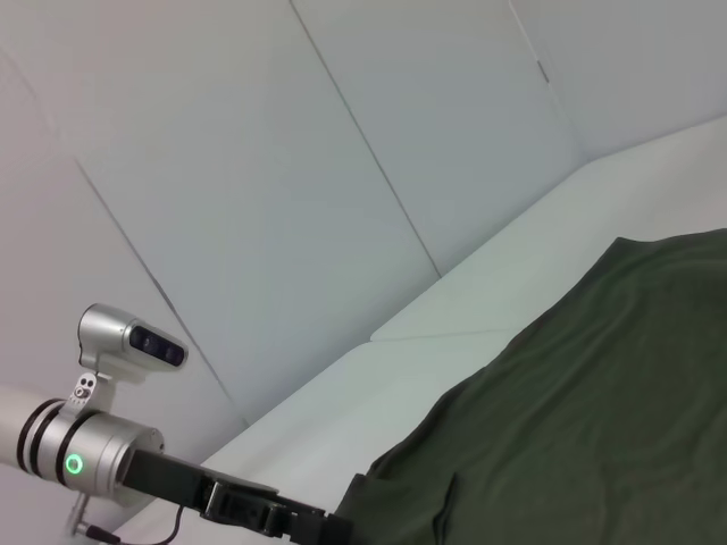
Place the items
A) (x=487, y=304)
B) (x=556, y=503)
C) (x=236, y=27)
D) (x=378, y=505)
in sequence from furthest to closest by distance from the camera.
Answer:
(x=236, y=27) > (x=487, y=304) > (x=378, y=505) > (x=556, y=503)

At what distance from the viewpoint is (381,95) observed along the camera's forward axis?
1119mm

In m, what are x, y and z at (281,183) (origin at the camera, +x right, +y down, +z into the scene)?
(-0.133, -0.140, 1.034)

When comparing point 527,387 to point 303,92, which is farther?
point 303,92

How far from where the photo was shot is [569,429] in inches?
19.14

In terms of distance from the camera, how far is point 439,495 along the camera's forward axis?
500 mm

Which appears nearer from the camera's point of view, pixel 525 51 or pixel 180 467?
pixel 180 467

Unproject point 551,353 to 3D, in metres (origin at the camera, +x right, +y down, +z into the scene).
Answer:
(0.163, 0.069, 0.619)

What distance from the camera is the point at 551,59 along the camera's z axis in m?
1.251

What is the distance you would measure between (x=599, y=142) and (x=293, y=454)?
848 millimetres

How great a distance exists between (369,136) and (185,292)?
38.4cm

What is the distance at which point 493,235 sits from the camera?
1.205 meters

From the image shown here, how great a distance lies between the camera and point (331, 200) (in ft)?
3.505

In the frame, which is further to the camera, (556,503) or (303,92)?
(303,92)

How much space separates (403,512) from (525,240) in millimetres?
618

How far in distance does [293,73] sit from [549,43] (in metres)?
0.484

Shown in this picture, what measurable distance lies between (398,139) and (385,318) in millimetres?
296

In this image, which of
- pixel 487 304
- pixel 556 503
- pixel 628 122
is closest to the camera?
pixel 556 503

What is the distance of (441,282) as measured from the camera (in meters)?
1.095

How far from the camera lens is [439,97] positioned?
117.3cm

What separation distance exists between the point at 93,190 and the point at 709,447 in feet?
2.618

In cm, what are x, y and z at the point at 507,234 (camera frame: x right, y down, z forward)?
(22.7, -6.9, 113.7)

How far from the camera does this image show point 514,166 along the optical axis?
1243 mm
